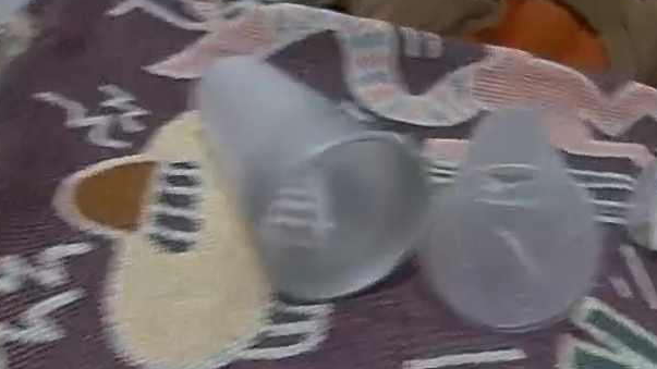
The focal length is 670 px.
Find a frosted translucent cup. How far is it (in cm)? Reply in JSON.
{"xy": [331, 194], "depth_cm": 29.6}
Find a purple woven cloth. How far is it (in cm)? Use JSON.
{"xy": [53, 282], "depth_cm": 27.7}
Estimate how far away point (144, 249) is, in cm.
31.0
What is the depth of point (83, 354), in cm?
25.2
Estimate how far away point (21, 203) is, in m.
0.30
